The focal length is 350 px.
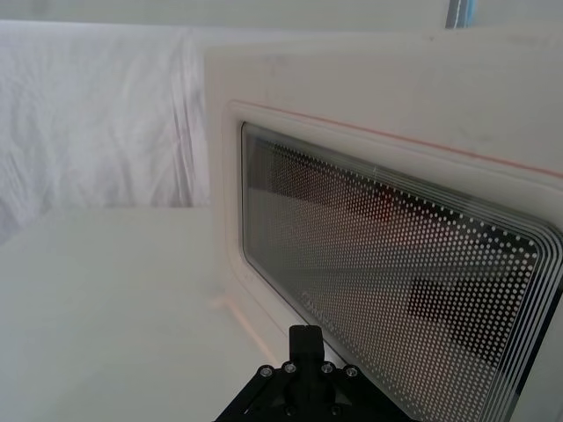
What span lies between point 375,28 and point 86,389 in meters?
0.90

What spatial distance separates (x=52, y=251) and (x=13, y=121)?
0.962ft

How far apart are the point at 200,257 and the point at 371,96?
14.61 inches

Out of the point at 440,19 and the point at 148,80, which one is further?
the point at 440,19

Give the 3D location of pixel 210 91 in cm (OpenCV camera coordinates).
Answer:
(-6.4, -10.4, 30.4)

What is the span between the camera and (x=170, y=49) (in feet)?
1.97

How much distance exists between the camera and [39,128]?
0.62 metres

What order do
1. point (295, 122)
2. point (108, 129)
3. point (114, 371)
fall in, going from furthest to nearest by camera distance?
point (108, 129), point (114, 371), point (295, 122)

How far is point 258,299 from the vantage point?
12.41 inches

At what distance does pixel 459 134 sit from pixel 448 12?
89.4 centimetres

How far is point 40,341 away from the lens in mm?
339

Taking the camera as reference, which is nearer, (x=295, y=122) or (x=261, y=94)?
(x=295, y=122)

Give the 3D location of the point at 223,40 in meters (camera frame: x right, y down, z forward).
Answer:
(-0.107, -0.300, 0.609)

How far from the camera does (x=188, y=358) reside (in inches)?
12.73

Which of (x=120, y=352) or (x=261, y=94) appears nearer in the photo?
(x=261, y=94)

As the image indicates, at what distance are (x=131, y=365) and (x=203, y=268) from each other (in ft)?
0.52

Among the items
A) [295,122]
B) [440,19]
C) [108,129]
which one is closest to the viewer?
[295,122]

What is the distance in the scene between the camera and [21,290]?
408mm

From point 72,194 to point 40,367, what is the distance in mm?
441

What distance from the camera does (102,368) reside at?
1.023 ft

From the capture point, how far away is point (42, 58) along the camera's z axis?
583 mm

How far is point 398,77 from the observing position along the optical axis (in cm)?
15.7

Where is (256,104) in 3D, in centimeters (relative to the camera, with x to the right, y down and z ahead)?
(-1.9, -7.6, 24.5)
